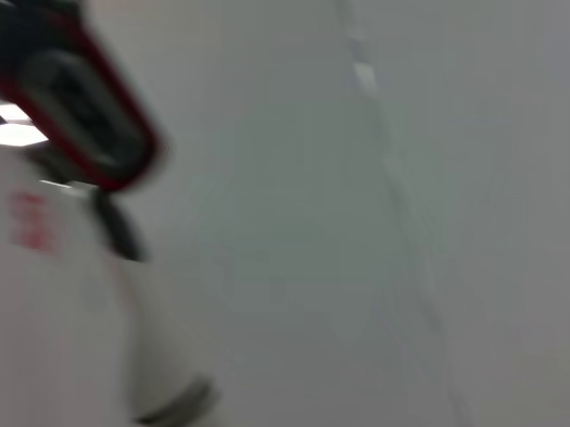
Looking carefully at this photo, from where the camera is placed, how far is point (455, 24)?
0.973 m

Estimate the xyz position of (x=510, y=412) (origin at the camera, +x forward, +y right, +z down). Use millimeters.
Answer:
(801, 278, 245)

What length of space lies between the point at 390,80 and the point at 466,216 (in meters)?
0.227

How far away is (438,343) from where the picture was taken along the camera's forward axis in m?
0.832

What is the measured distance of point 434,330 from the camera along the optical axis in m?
0.837

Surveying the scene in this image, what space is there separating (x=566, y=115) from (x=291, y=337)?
494 mm

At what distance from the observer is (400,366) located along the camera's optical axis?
0.826m

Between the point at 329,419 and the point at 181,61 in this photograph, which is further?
the point at 181,61

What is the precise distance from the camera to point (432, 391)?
32.06 inches

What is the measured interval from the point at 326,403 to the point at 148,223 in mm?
337

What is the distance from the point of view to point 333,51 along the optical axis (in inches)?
38.27

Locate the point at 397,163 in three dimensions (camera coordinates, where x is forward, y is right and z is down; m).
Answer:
(0.910, 0.157, -0.070)

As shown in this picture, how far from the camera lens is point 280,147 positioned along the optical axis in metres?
0.927

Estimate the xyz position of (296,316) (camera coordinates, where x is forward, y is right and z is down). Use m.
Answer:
(0.852, 0.016, 0.134)

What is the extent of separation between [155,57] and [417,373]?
582mm

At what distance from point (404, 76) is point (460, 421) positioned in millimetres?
479

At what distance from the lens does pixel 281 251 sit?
88.0 cm

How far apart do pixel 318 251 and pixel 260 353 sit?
0.154m

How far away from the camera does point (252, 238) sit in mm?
887
